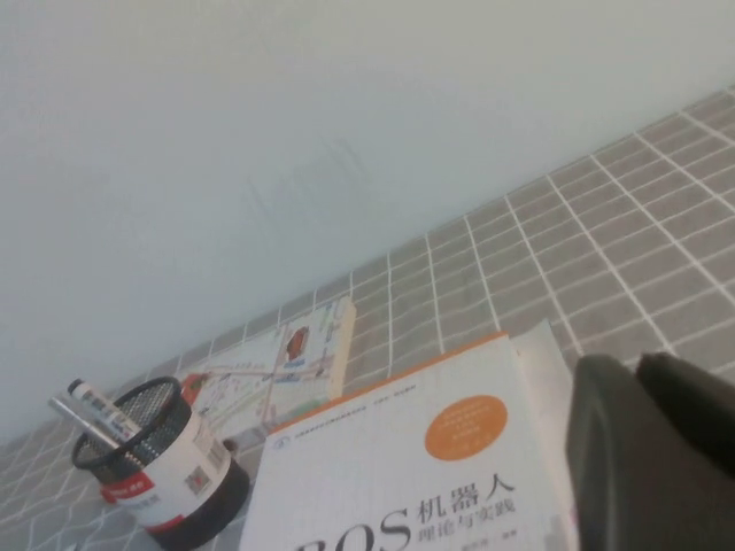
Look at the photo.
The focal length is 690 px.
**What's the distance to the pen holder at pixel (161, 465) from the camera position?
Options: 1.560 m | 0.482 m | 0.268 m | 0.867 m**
0.482 m

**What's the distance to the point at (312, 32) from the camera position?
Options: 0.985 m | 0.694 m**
0.694 m

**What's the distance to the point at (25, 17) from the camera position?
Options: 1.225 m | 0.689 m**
0.689 m

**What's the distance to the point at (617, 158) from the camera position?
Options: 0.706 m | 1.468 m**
0.706 m

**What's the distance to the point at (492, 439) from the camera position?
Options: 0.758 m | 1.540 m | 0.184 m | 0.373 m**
0.373 m

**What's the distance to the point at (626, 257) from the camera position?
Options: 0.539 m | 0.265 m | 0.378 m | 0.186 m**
0.539 m

